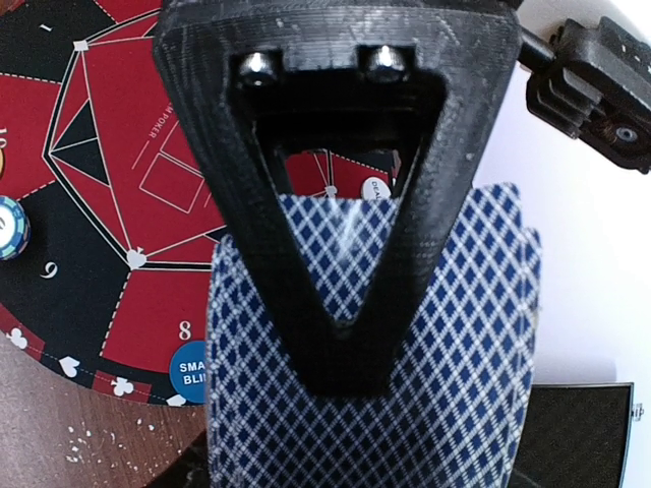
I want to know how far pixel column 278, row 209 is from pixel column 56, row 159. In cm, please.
24.4

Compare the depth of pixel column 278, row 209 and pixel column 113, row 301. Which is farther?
pixel column 113, row 301

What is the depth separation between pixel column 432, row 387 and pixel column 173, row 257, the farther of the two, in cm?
18.1

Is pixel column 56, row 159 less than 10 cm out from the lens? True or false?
false

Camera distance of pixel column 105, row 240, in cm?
21.3

